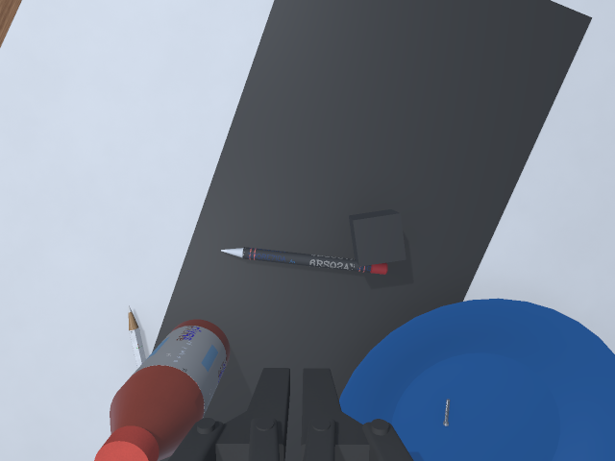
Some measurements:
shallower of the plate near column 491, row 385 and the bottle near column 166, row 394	The bottle.
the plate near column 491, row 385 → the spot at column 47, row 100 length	44.8 cm.
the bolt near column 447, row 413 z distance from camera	35.3 cm.
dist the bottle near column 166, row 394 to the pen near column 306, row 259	14.4 cm.
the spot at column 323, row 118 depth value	32.6 cm.
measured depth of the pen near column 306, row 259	33.3 cm.
